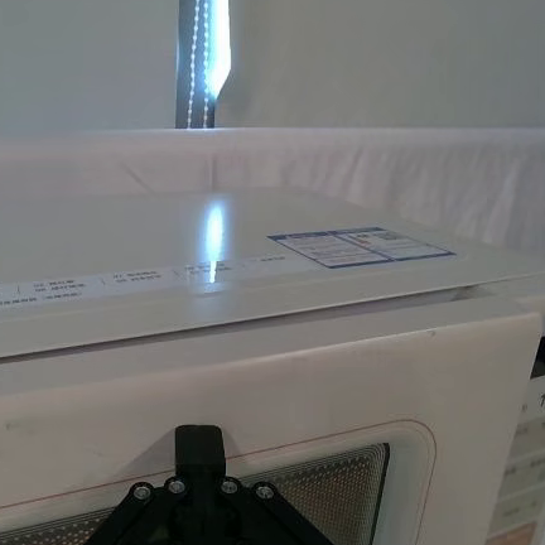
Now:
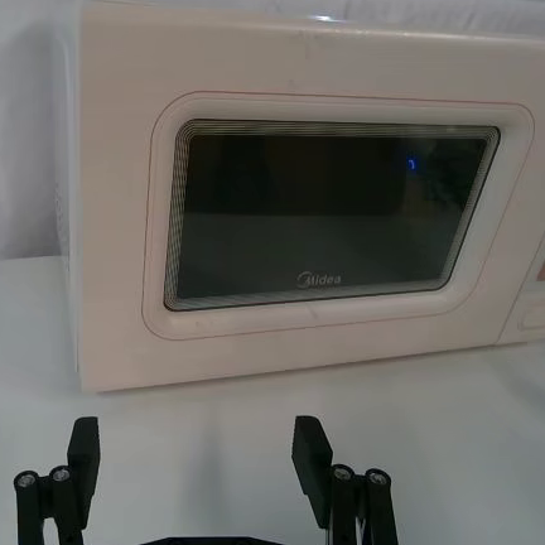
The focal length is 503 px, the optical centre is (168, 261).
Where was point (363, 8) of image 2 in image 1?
[236, 159]
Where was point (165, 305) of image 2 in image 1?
out of view
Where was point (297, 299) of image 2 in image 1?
out of view
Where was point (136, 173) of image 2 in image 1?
out of view
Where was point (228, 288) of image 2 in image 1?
out of view
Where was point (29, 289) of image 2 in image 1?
out of view
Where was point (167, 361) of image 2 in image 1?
out of view
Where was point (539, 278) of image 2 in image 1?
out of view
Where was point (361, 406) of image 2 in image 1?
out of view
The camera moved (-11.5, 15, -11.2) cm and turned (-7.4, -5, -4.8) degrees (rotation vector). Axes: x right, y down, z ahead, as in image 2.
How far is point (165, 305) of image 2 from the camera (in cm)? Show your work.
Same point in image 1: out of view, so can't triangulate
Depth by eye ≈ 32.7 cm
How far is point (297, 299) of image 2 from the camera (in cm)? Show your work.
Same point in image 1: out of view, so can't triangulate
Depth by eye ≈ 35.7 cm
